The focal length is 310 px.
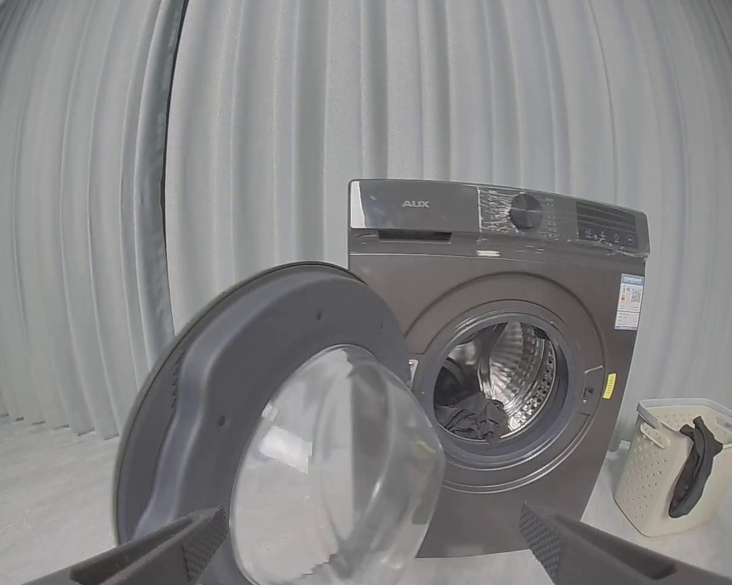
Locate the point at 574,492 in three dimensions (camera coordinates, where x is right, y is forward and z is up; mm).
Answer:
(502, 542, -449)

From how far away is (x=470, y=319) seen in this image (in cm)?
53.1

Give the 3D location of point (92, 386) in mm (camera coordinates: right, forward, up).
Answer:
(-1182, 1023, -345)

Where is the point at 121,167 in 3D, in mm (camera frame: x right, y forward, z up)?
(-842, 908, 478)

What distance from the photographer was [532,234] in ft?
1.632

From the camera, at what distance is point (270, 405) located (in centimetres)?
23.1

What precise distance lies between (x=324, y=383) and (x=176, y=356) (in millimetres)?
131

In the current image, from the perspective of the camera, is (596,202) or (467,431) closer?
(596,202)

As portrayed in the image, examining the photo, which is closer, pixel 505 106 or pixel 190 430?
pixel 190 430

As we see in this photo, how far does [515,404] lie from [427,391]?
337mm

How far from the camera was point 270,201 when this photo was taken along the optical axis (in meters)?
0.971

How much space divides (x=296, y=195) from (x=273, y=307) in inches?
30.54

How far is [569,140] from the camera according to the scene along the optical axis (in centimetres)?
94.4

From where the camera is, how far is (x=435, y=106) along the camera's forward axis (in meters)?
0.924

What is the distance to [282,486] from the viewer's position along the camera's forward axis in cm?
20.7

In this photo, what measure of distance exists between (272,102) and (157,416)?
3.371ft

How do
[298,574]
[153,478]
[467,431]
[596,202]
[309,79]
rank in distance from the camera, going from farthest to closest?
[309,79] → [467,431] → [596,202] → [298,574] → [153,478]

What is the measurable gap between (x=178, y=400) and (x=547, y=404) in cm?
70.1

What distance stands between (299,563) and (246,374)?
6.54 inches

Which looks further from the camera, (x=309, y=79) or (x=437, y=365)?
(x=309, y=79)

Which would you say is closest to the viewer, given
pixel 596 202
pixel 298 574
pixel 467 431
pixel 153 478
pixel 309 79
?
pixel 153 478

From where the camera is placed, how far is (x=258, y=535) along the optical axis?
0.193 m

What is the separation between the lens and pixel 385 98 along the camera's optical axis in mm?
975
